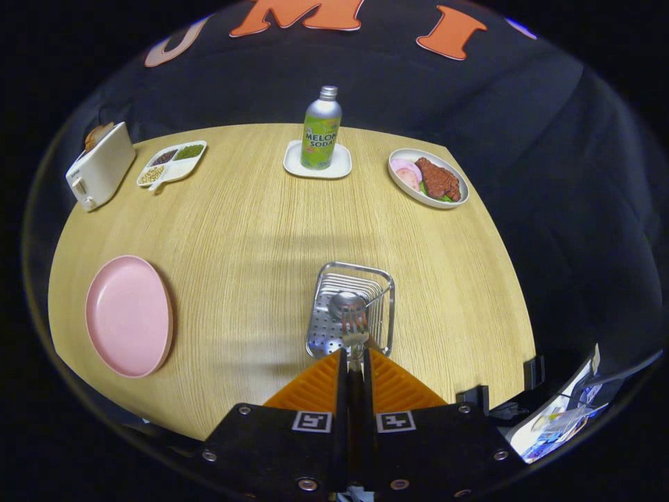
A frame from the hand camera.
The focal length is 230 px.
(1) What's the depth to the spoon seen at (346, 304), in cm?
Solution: 27.5 cm
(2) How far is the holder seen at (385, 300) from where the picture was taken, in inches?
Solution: 12.1 in
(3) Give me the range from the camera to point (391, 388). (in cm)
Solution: 8.8 cm
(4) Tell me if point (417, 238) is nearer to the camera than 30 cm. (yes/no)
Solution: no
